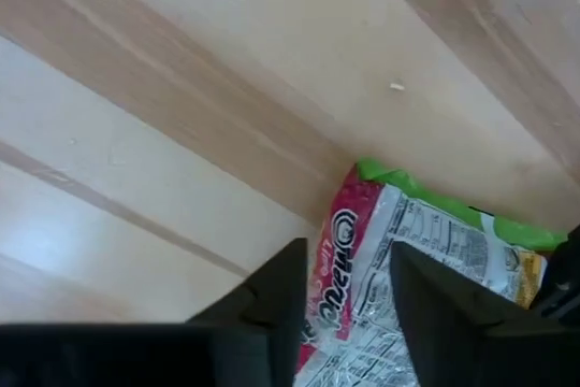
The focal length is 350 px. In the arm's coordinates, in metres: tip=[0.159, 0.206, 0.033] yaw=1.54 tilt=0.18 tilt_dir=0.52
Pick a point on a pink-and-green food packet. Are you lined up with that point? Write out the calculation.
Pink-and-green food packet: at (375, 266)
Where the gripper would land: (342, 221)
Offset right in the picture ≈ 0.012 m
Offset up in the picture ≈ -0.017 m
Picture right, in the arm's axes = (cos(yaw), sin(yaw)) = (cos(1.54), sin(1.54)) = (0.031, 1.000)
Picture up, in the arm's axes = (-sin(yaw), cos(yaw)) = (-1.000, 0.031)
Move = offset right · picture right + offset up · picture up = 0.012 · (0.031, 1.000) + (-0.017) · (-1.000, 0.031) = (0.017, 0.011) m
Goal = tip + move = (0.159, 0.206) + (0.017, 0.011) = (0.176, 0.217) m
Distance to move = √(0.017² + 0.011²) = 0.02025 m
Lined up (within 0.02 m)? 0.02025 ≥ 0.02, so no
